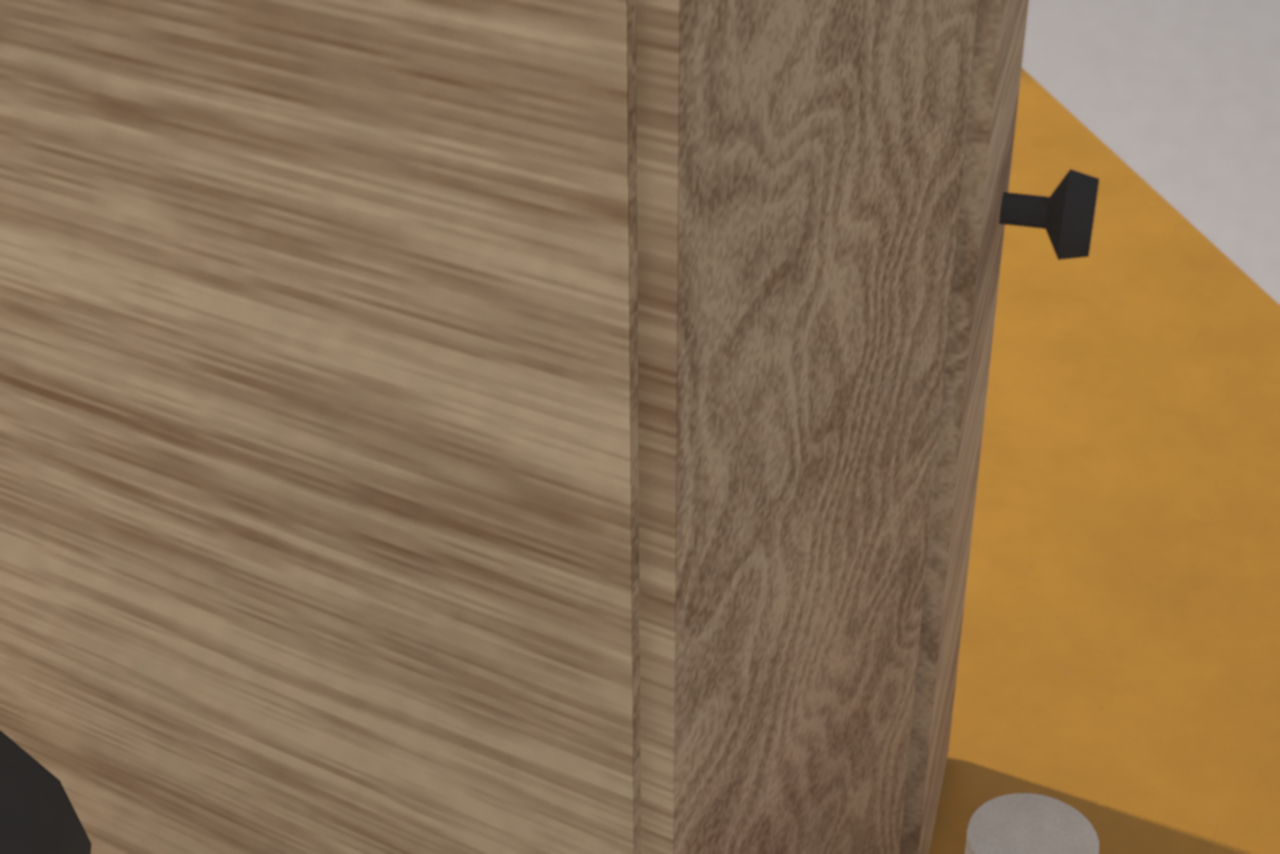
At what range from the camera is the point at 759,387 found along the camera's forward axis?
421 millimetres

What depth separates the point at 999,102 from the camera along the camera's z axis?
520 mm

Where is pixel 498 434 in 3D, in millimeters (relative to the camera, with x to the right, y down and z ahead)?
(-30, 2, 409)

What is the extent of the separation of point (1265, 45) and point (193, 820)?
141.68 inches

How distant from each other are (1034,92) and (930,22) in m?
0.89

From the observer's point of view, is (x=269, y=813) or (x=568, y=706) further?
(x=269, y=813)

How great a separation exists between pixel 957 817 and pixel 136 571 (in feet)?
1.16

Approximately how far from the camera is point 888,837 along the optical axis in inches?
24.27

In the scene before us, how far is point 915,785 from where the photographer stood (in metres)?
0.62

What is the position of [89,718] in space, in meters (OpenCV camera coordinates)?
(-0.154, 0.081, 0.544)

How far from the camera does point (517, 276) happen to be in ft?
1.26

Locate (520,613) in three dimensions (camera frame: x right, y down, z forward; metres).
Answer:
(-0.026, 0.041, 0.432)

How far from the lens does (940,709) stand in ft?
2.13

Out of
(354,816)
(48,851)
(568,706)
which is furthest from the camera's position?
(354,816)

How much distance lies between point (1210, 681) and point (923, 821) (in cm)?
20.9

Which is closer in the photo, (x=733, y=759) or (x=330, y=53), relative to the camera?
(x=330, y=53)

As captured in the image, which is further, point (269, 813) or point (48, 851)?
point (269, 813)

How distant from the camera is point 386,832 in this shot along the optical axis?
49.8cm

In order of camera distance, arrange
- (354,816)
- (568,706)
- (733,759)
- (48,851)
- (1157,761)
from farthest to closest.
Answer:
(1157,761) → (354,816) → (733,759) → (568,706) → (48,851)

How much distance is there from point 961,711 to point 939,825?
0.07 m

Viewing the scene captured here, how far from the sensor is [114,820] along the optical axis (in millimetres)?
563

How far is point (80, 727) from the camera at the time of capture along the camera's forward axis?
21.58 inches

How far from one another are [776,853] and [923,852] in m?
0.17
